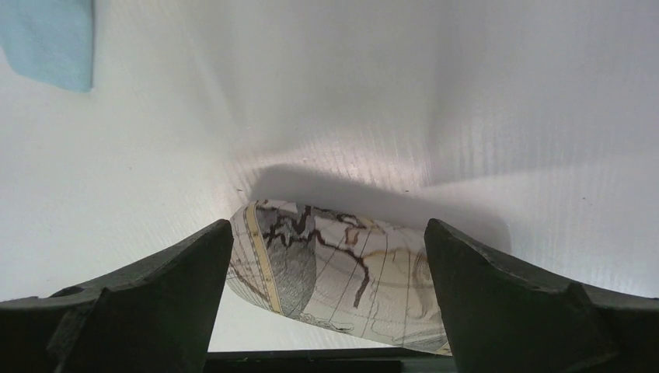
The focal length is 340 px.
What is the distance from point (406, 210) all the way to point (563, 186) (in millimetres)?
73

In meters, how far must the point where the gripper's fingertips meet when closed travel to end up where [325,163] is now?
0.035

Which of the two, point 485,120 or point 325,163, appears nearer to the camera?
point 485,120

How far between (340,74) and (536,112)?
85 millimetres

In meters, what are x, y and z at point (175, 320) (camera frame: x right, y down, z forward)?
(-0.044, 0.038, 0.093)

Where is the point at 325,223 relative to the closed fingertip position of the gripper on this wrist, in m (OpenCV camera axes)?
(-0.002, 0.001, 0.012)

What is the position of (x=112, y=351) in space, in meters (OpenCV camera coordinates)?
(-0.044, 0.033, 0.067)

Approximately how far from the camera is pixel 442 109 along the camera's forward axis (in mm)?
146

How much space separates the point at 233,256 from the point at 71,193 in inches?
5.07

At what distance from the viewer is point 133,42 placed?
154 millimetres

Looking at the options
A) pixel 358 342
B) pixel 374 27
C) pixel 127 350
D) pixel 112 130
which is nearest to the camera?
pixel 127 350

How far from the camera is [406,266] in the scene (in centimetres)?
15.5

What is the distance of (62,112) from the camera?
179mm

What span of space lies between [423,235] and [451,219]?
18mm

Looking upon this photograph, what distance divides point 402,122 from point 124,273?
0.120 metres

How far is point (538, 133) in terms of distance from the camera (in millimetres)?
144

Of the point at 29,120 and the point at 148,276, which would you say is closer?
the point at 148,276

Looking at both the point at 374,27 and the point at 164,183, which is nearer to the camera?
the point at 374,27

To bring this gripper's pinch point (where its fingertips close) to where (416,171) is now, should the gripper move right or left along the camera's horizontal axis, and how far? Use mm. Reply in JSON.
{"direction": "right", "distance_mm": 43}

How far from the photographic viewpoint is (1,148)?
19.8 cm

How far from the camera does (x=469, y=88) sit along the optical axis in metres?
0.140

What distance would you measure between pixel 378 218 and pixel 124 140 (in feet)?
0.475

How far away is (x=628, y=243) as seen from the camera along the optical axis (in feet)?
0.538

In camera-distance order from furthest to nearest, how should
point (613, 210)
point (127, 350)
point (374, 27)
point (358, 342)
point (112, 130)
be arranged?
point (358, 342), point (112, 130), point (613, 210), point (374, 27), point (127, 350)

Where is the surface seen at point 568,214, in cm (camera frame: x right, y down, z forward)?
(11.5, 1.4, 16.1)

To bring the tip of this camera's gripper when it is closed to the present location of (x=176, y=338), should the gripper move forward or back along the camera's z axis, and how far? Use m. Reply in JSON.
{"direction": "back", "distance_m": 0.055}

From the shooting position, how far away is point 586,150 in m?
0.145
